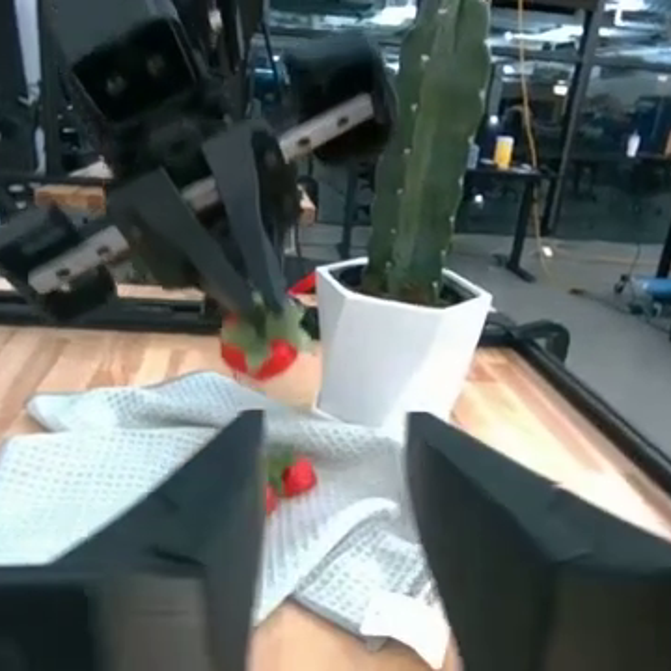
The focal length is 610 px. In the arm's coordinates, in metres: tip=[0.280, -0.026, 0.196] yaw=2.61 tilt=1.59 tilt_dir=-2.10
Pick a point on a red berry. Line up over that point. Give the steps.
Red berry: at (261, 351)
Where the gripper would land: below the picture
Error right in the picture ≈ -0.020 m
Error up in the picture ≈ 0.125 m
Picture right, in the arm's axes = (cos(yaw), sin(yaw)) = (cos(2.61), sin(2.61)) = (-0.862, 0.507)
Picture up, in the arm's axes = (-sin(yaw), cos(yaw)) = (-0.507, -0.862)
Move = error right × picture right + error up × picture up = -0.020 × (-0.862, 0.507) + 0.125 × (-0.507, -0.862) = (-0.046, -0.118) m
New position = tip + move = (0.280, -0.026) + (-0.046, -0.118) = (0.234, -0.144) m
Length of the move = √((-0.046)² + (-0.118)²) = 0.127 m
Lined up before moving (within 0.02 m)? 0.127 ≥ 0.02, so no
